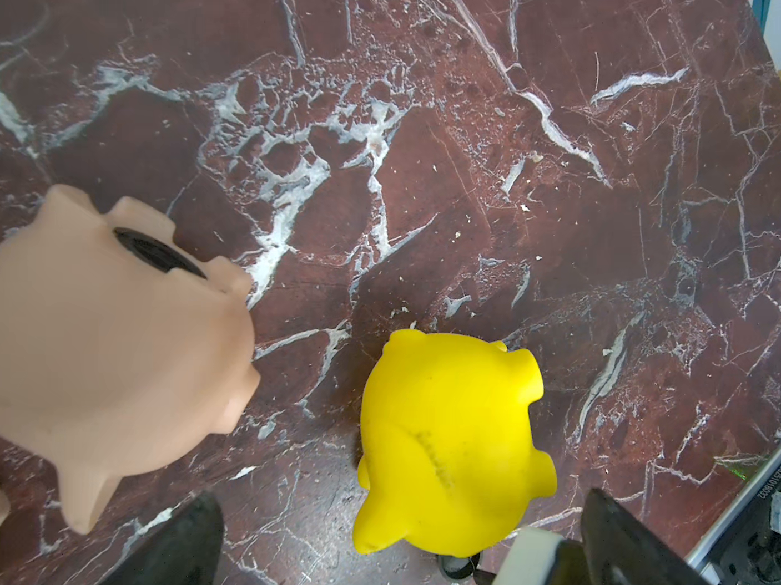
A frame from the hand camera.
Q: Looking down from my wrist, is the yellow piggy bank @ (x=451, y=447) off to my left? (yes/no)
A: No.
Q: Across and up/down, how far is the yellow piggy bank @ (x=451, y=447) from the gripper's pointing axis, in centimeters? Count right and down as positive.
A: (2.5, 5.5)
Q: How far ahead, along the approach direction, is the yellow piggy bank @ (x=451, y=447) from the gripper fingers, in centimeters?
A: 6.7
